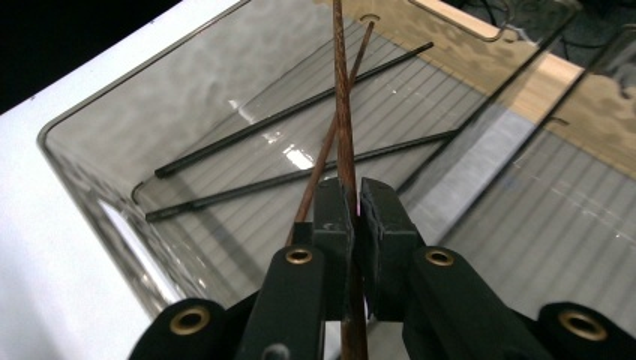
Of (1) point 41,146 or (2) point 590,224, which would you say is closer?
(1) point 41,146

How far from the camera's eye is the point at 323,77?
26.7 cm

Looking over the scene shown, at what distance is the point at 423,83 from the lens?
9.99 inches

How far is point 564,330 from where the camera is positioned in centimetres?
5.2

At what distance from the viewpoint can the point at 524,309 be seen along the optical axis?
17.8cm

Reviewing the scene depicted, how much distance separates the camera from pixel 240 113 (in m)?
0.258

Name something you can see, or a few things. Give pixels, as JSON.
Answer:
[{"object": "brown chopstick", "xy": [342, 105]}]

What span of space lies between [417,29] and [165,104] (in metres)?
0.205

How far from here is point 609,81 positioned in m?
0.191

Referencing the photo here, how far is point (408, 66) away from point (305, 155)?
114mm

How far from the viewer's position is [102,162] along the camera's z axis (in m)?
0.204

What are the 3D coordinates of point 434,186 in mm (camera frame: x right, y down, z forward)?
(77, 4, 214)

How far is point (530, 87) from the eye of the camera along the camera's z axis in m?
0.237

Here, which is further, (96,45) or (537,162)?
(96,45)

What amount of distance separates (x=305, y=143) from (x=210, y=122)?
76 millimetres

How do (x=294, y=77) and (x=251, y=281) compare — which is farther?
(x=294, y=77)

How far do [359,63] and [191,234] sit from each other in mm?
183

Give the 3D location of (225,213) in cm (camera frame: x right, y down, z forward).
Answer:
(-6.2, 2.3, 22.0)
